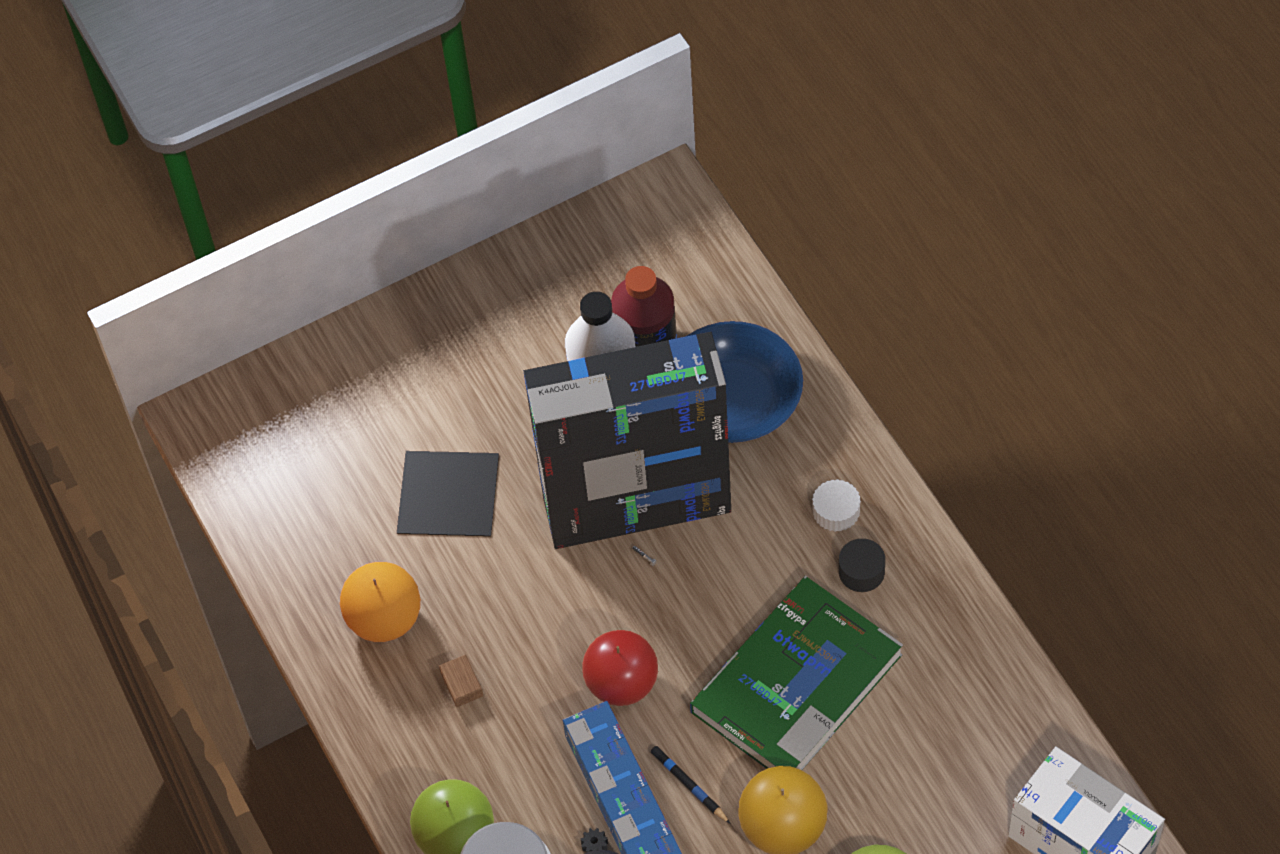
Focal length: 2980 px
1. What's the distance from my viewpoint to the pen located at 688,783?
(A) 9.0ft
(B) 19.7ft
A
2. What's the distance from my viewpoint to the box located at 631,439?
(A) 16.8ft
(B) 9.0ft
B
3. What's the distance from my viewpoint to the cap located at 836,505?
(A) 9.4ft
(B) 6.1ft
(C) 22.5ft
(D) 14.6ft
A
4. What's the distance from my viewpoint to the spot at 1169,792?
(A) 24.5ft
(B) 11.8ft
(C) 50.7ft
B
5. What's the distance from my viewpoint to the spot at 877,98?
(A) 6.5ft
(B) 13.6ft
B
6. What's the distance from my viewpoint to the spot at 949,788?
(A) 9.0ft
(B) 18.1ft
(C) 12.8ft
A
